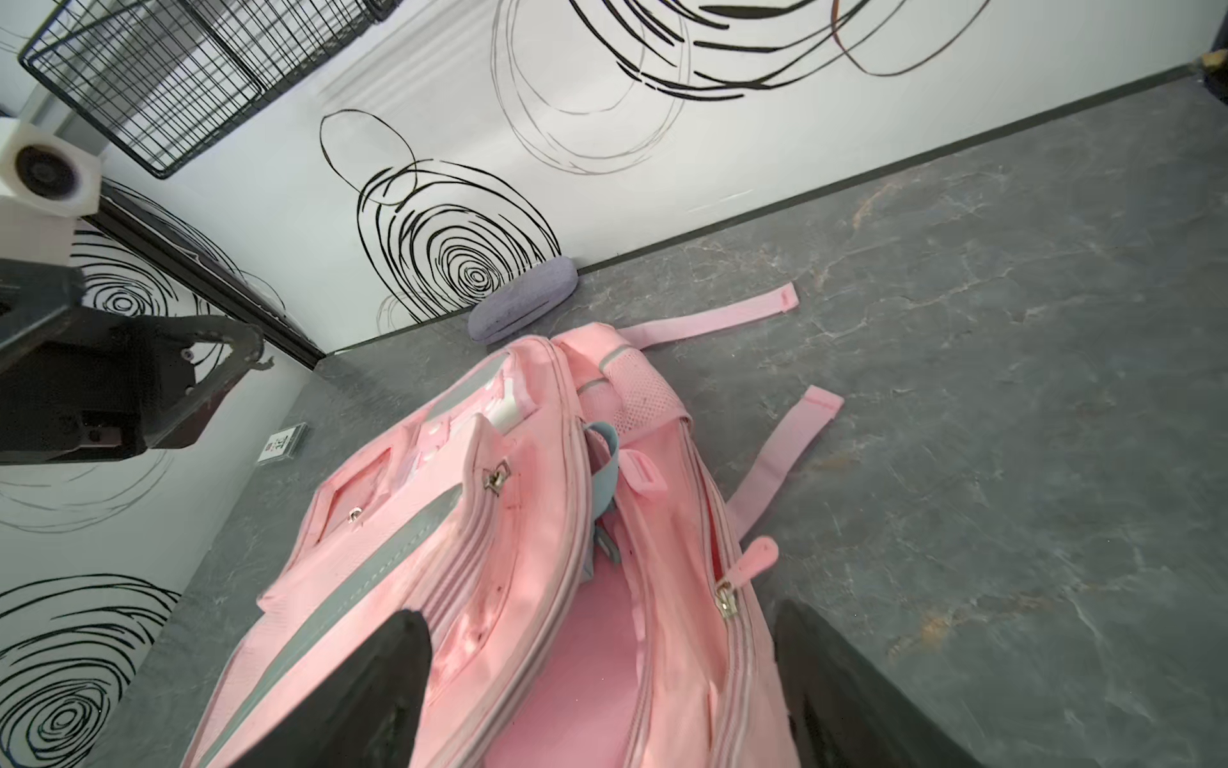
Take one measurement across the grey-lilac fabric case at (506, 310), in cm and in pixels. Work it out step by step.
Real size ≈ 15.8 cm
Edges: (469, 334), (575, 267)
Size in the image = √((575 − 469)² + (334 − 267)²) = 125 px
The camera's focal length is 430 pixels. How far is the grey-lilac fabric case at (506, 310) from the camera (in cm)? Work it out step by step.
Distance = focal length × real size ÷ size in the image = 430 × 15.8 ÷ 125 = 54.4 cm
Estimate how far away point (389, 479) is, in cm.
34.6
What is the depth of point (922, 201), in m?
0.374
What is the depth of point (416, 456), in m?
0.340
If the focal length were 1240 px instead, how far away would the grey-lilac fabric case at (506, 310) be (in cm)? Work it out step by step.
Distance = focal length × real size ÷ size in the image = 1240 × 15.8 ÷ 125 = 156.7 cm
